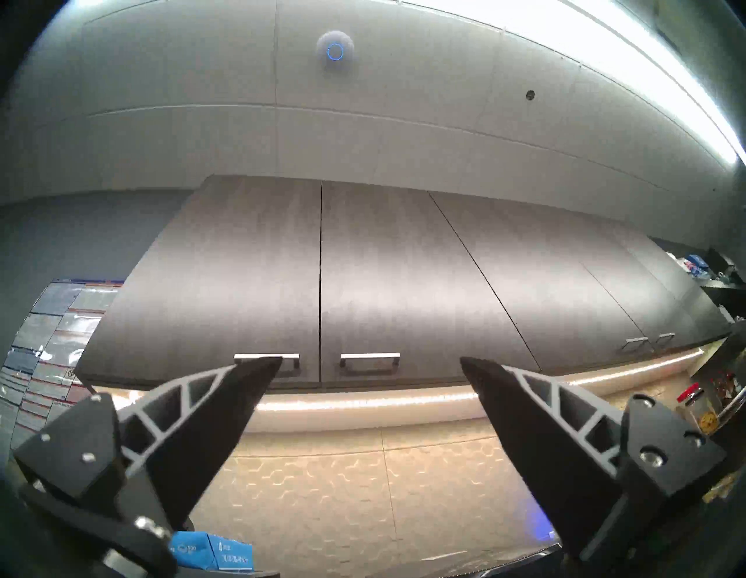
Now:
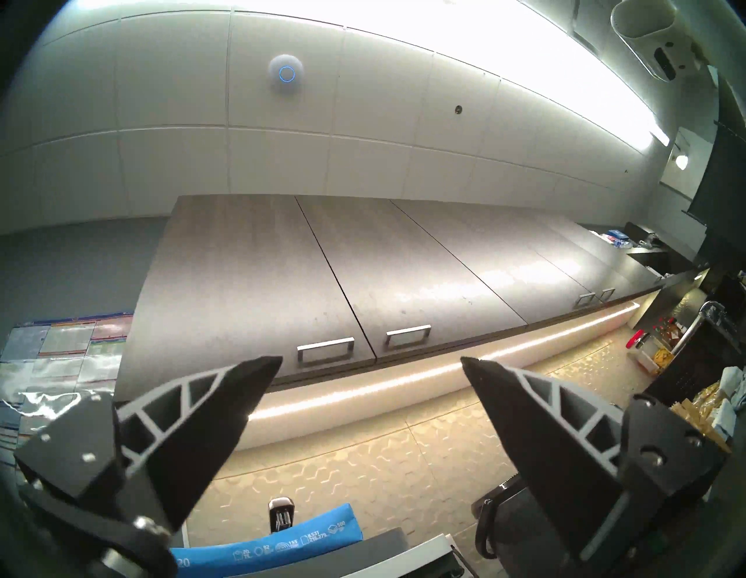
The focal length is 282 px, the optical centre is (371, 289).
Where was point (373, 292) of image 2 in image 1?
[355, 299]
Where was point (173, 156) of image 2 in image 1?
[222, 132]
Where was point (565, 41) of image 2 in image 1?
[647, 36]
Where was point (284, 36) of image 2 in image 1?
[333, 12]
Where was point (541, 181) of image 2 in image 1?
[623, 186]
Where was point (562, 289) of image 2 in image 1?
[607, 326]
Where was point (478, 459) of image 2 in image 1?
[450, 504]
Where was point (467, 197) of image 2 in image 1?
[536, 194]
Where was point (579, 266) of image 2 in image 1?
[639, 296]
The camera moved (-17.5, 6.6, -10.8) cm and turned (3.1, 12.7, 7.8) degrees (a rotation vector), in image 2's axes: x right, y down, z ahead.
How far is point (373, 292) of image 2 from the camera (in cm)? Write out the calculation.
Match in image 1: (355, 299)
Lens distortion: small
Without the rotation = (355, 299) rotated by (-3.1, -12.7, -7.8) degrees = (293, 322)
Shift in x = 293 - 373 = -80 px
Pixels from centre = 293 - 371 = -78 px
Depth = (focal length * move right - pixels from centre * move ahead) / shift = (282 * (-17.5) - (-78) * (-10.8)) / (-80) = (-4935 - 842.4) / (-80) = -5777.4 / (-80) = 72.2 cm
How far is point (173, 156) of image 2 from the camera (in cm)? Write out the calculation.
Match in image 1: (222, 132)
Lens distortion: too large to triangulate
Depth ~ 140.4 cm
